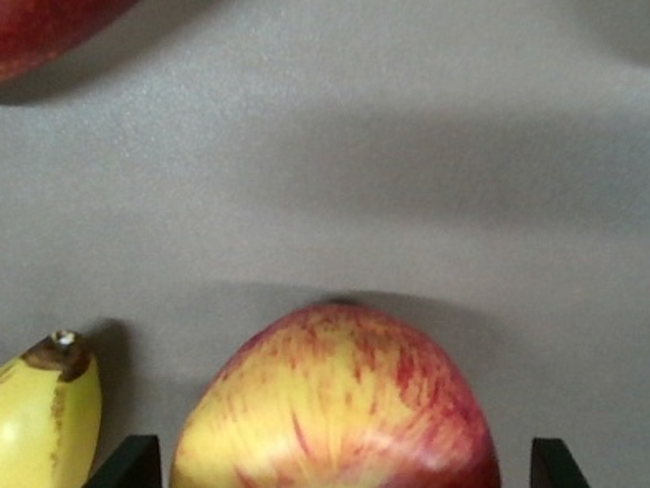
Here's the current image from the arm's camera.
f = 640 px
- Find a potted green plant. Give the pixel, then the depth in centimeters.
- No potted green plant in this image
